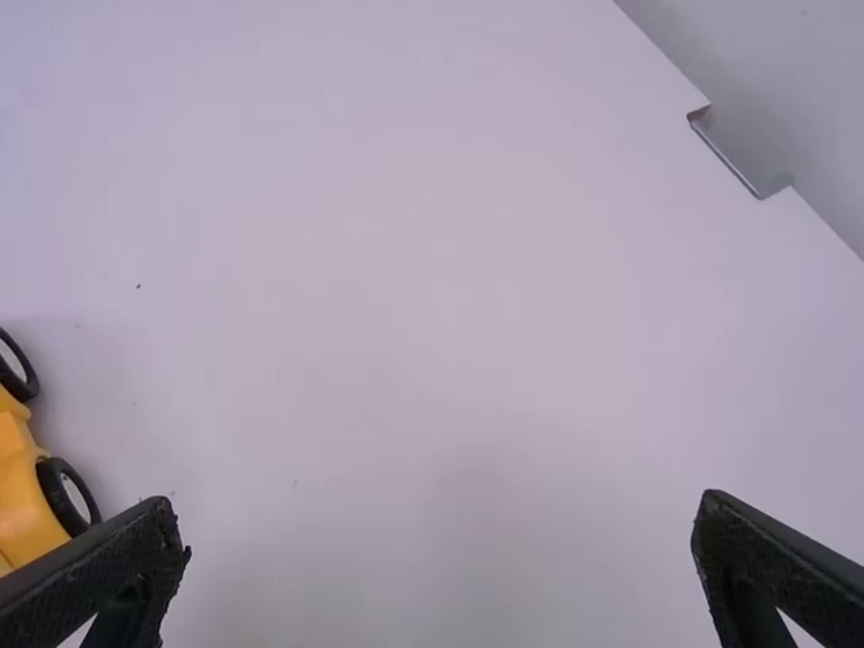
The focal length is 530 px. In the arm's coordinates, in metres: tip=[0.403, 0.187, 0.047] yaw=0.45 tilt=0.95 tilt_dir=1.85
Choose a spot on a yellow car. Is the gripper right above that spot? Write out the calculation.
Yellow car: at (49, 506)
Where the gripper would land: (377, 559)
Offset right in the picture ≈ -0.086 m
Offset up in the picture ≈ 0.008 m
Picture right, in the arm's axes = (cos(yaw), sin(yaw)) = (cos(0.45), sin(0.45)) = (0.900, 0.435)
Picture up, in the arm's axes = (-sin(yaw), cos(yaw)) = (-0.435, 0.900)
Move = offset right × picture right + offset up × picture up = -0.086 × (0.900, 0.435) + 0.008 × (-0.435, 0.900) = (-0.081, -0.030) m
Goal = tip + move = (0.403, 0.187) + (-0.081, -0.030) = (0.322, 0.157) m
Length of the move = √((-0.081)² + (-0.030)²) = 0.086 m
Lined up (within 0.02 m)? 0.086 ≥ 0.02, so no
